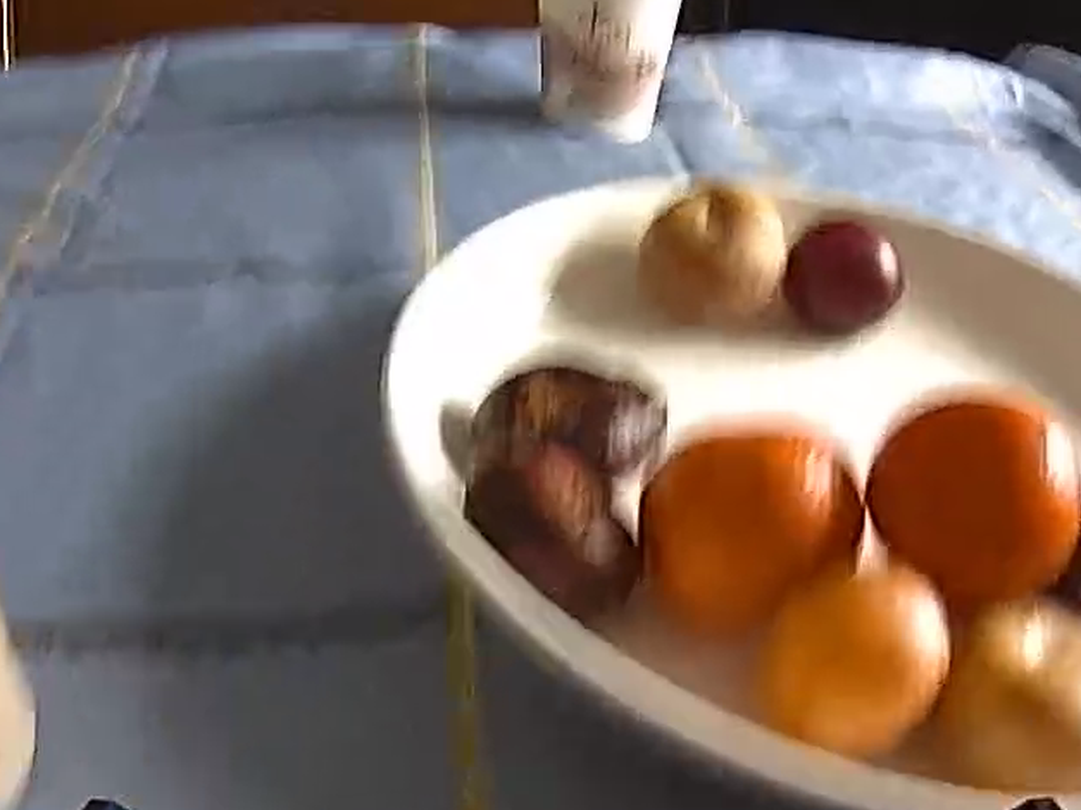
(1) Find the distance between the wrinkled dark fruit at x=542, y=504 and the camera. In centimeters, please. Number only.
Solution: 20.4
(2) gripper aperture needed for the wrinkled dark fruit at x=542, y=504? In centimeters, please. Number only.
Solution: 3.7
